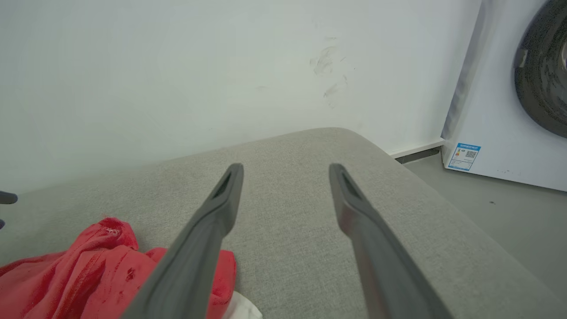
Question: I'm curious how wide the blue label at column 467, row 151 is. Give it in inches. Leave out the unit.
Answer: 2.9

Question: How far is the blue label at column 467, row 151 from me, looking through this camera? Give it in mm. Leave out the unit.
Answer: 732

